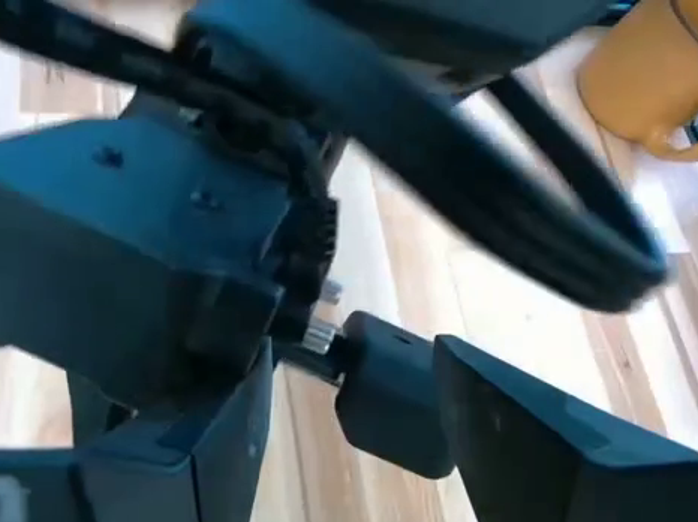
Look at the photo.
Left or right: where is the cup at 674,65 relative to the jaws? Right.
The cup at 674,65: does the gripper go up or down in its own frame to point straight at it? Up.
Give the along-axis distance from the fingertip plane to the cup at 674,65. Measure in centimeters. 29.1 cm.
